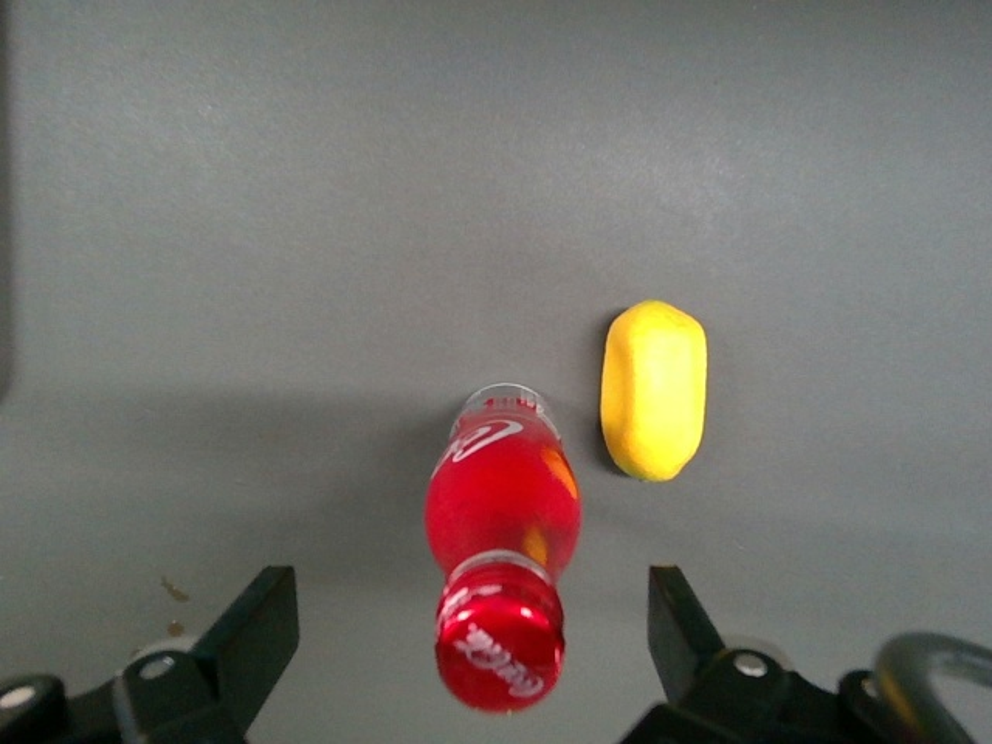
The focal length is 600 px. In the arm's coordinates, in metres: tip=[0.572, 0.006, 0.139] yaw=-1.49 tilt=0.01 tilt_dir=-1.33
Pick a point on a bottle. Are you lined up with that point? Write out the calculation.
Bottle: at (504, 510)
Going straight down, the gripper lands at: (466, 577)
Gap right in the image ≈ 0.010 m
Gap up in the image ≈ 0.015 m
Image right, in the arm's axes = (cos(yaw), sin(yaw)) = (cos(-1.49), sin(-1.49)) = (0.081, -0.997)
Image up, in the arm's axes = (-sin(yaw), cos(yaw)) = (0.997, 0.081)
Move = gap right × image right + gap up × image up = 0.010 × (0.081, -0.997) + 0.015 × (0.997, 0.081) = (0.016, -0.009) m
Target = tip + move = (0.572, 0.006) + (0.016, -0.009) = (0.588, -0.003) m
Distance to move = √(0.016² + (-0.009)²) = 0.018 m
Lined up (within 0.02 m)? 0.018 < 0.02, so yes
